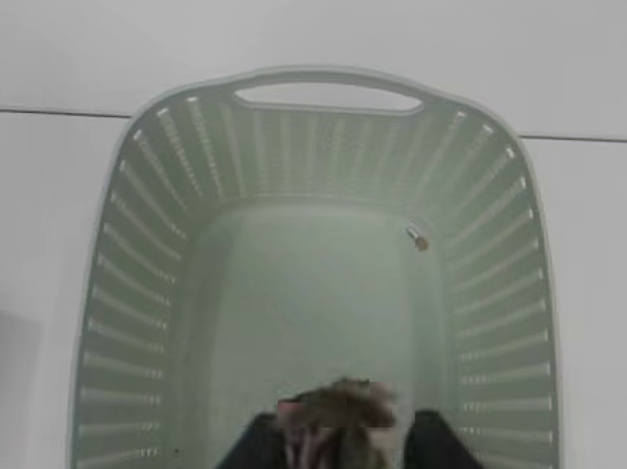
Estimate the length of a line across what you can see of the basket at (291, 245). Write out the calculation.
Actual size ≈ 15.9 cm
Edge pixels: (82, 335), (551, 301)
Apparent size = √((551 - 82)² + (335 - 301)²) = 470 px
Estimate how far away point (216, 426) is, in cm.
31.1
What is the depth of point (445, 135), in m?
0.27
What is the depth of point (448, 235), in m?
0.32
